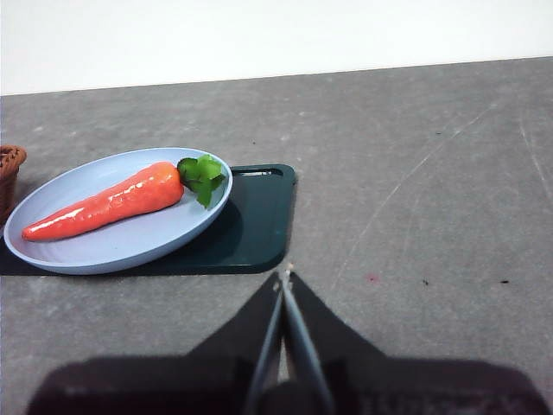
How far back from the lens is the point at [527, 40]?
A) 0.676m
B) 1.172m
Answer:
A
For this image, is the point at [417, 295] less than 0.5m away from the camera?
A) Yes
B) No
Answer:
A
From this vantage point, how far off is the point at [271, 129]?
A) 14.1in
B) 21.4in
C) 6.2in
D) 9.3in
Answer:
B
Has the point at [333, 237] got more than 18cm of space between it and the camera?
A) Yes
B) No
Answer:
A
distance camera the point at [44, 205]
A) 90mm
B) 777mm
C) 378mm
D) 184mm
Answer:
C
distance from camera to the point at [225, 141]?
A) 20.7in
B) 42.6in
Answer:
A
